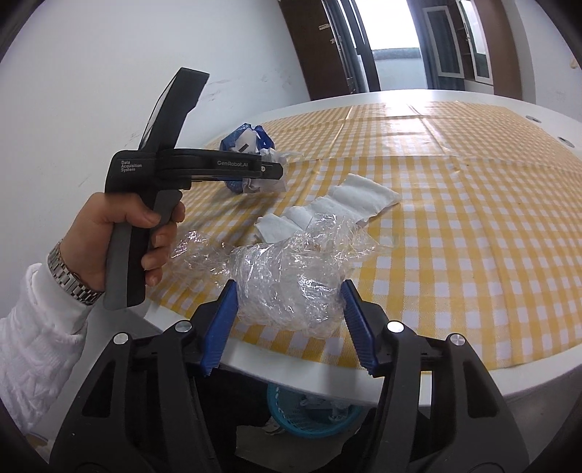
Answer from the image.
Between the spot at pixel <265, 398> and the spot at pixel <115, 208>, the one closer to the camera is the spot at pixel <115, 208>.
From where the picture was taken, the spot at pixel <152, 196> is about 14.9 centimeters away.
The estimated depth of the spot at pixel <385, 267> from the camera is 14.8 centimeters.
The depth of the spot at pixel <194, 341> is 6.8 centimeters.
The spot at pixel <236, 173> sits 16.6 centimeters from the camera.
